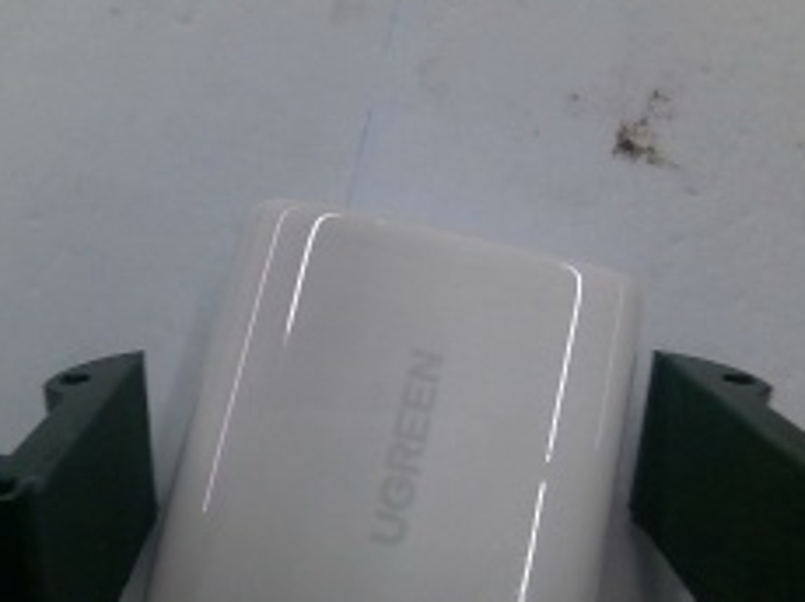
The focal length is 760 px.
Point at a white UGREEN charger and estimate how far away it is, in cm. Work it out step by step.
Pixel: (376, 561)
Opposite edges: (196, 413), (609, 507)
Span in the image = √((609 - 196)² + (507 - 413)²) = 424 px
Real span ≈ 4.4 cm
Distance from the camera = focal length × real span / span in the image = 760 × 4.4 / 424 = 7.9 cm
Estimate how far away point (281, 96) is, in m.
0.114
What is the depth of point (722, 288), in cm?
10.9
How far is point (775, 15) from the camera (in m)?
0.118
